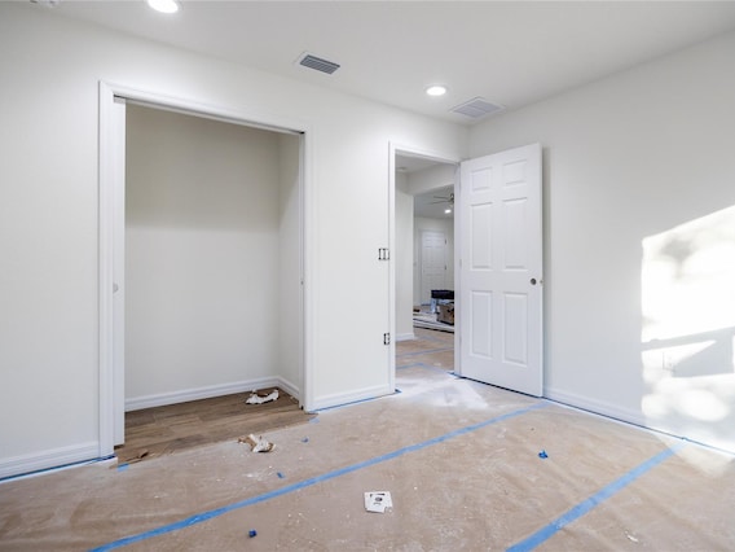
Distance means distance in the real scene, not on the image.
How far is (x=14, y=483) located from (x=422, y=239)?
9.90 m

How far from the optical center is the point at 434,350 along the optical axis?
18.0 feet

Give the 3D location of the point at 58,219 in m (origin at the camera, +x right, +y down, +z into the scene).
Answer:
(-1.78, -0.32, 2.39)

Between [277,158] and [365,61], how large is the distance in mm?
1457

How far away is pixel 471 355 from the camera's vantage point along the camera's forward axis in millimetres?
4034

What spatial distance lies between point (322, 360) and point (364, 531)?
1635 millimetres

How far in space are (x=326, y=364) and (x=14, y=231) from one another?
2130 mm

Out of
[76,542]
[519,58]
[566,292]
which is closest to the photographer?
[76,542]

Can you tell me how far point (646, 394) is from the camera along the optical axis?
9.15ft

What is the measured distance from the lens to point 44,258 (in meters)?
2.35

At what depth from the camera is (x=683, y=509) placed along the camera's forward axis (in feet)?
5.99

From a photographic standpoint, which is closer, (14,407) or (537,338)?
(14,407)

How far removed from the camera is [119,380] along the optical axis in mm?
2534

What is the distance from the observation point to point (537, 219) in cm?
343

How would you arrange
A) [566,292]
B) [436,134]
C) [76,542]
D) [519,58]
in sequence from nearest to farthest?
[76,542] < [519,58] < [566,292] < [436,134]

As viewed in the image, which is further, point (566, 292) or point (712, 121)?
point (566, 292)

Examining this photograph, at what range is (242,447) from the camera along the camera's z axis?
2.58m

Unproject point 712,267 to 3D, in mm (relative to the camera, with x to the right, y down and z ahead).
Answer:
(2199, -53, 2484)

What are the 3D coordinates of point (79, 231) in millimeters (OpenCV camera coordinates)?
(-1692, -263, 2433)

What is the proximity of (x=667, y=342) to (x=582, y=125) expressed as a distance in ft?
5.86

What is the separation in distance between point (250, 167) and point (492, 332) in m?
2.78

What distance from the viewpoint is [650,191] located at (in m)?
2.79

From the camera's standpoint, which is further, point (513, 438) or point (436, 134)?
point (436, 134)
